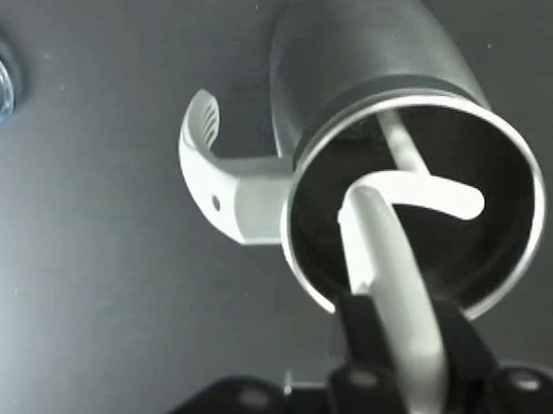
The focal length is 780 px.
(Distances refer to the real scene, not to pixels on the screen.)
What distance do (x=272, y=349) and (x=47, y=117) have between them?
0.728 feet

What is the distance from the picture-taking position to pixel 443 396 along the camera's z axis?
14.3cm

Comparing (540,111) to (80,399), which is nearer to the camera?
(540,111)

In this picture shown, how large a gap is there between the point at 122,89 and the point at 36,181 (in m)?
0.09

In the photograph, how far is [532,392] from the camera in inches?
4.91

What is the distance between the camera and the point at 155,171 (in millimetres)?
499

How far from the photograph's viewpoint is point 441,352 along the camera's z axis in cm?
14.5

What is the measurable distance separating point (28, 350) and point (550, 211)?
0.38 m

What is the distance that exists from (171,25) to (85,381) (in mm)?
270

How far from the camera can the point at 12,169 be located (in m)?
0.50

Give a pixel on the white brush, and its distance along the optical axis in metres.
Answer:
(392, 275), 0.164 metres

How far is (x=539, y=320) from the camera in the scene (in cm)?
54.5

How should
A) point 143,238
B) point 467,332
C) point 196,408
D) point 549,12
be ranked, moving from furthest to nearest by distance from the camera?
point 143,238 > point 549,12 > point 467,332 > point 196,408

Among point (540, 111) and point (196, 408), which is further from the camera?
point (540, 111)

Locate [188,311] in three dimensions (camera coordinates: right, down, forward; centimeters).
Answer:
(-6.2, 7.4, 54.1)

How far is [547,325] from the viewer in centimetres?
54.6

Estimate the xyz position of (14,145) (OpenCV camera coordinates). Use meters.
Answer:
(-0.166, -0.039, 0.492)

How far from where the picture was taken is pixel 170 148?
493 mm
